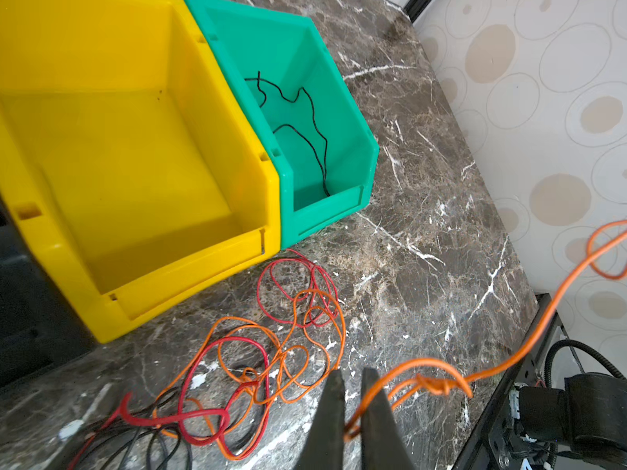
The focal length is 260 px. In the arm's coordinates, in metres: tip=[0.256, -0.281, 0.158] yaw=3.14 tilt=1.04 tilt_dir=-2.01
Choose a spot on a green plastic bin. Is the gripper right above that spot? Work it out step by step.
Green plastic bin: pixel (267, 44)
Going straight down, the gripper lands at: (237, 376)
Offset right in the picture ~ -0.032 m (measured in the arm's xy plane; from this camera angle, the point appears right of the landing spot)
Offset up in the picture ~ 0.266 m
Picture right, in the arm's axes = (cos(yaw), sin(yaw)) = (cos(3.14), sin(3.14)) = (-1.000, 0.002)
Picture up, in the arm's axes = (-sin(yaw), cos(yaw)) = (-0.002, -1.000)
Move = offset right * picture right + offset up * picture up = -0.032 * (-1.000, 0.002) + 0.266 * (-0.002, -1.000) = (0.031, -0.266) m
Goal = tip + move = (0.256, -0.281) + (0.031, -0.266) = (0.287, -0.547) m
Length of the move = sqrt(0.031**2 + (-0.266)**2) = 0.268 m
Lined up (within 0.02 m)? 0.268 >= 0.02, so no
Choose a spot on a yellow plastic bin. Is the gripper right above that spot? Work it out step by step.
Yellow plastic bin: pixel (132, 169)
Going straight down, the gripper lands at: (237, 376)
Offset right in the picture ~ -0.101 m
Offset up in the picture ~ 0.136 m
Picture right, in the arm's axes = (cos(yaw), sin(yaw)) = (cos(3.14), sin(3.14)) = (-1.000, 0.002)
Picture up, in the arm's axes = (-sin(yaw), cos(yaw)) = (-0.002, -1.000)
Move = offset right * picture right + offset up * picture up = -0.101 * (-1.000, 0.002) + 0.136 * (-0.002, -1.000) = (0.101, -0.136) m
Goal = tip + move = (0.256, -0.281) + (0.101, -0.136) = (0.357, -0.417) m
Length of the move = sqrt(0.101**2 + (-0.136)**2) = 0.169 m
Lined up (within 0.02 m)? 0.169 >= 0.02, so no
